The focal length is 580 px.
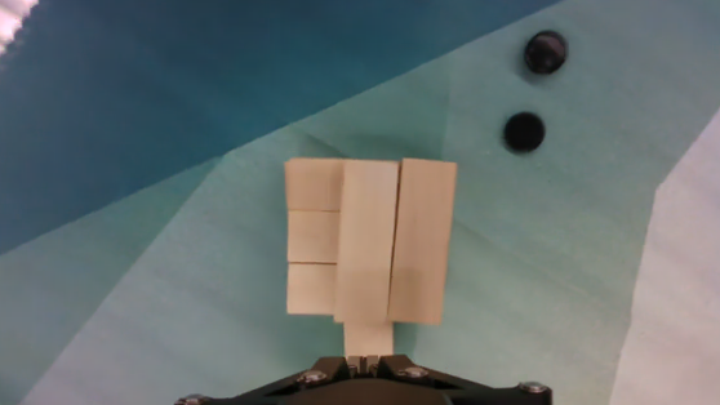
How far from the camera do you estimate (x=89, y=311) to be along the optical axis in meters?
0.325

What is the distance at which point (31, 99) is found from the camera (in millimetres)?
315

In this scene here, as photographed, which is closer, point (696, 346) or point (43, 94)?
point (43, 94)

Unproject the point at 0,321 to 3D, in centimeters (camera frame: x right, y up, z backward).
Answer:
(-19.8, -6.6, -32.4)

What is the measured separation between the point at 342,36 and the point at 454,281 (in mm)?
149

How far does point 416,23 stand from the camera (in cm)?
31.7

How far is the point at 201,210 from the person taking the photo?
0.322m

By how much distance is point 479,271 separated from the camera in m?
0.329

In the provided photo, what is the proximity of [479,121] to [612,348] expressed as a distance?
0.152 m

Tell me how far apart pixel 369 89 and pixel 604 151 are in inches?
5.33

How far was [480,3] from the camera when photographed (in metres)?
0.317

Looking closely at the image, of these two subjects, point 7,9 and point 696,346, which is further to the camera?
point 696,346

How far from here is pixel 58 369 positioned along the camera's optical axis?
327mm

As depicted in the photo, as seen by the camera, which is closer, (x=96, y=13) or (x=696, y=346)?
(x=96, y=13)

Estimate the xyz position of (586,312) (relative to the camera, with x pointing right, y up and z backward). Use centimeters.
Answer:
(13.0, -6.3, -33.2)

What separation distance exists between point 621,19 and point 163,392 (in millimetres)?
327

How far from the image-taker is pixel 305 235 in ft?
0.918

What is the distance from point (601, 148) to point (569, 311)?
9.4cm

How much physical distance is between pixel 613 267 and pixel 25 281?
32.8 centimetres

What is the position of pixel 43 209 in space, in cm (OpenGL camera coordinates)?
(-17.2, -0.4, -32.0)

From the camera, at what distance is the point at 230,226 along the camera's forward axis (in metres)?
0.324
